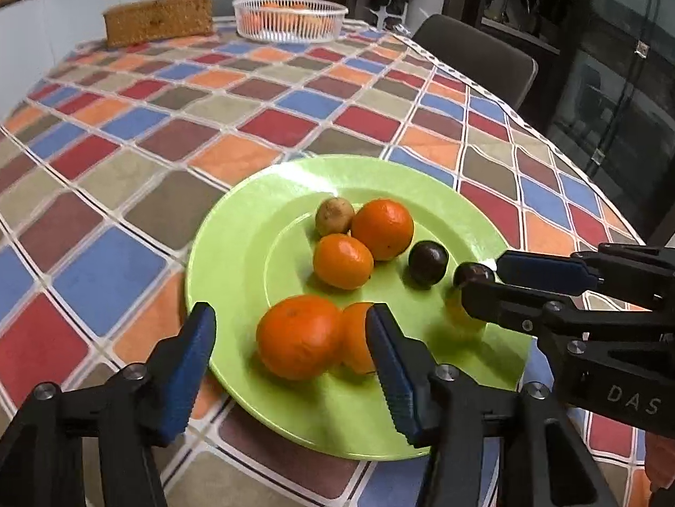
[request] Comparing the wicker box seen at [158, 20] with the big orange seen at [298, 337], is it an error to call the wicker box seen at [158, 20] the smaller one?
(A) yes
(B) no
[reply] A
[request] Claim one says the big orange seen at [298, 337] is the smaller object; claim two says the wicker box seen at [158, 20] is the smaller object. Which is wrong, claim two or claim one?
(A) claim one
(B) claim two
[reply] B
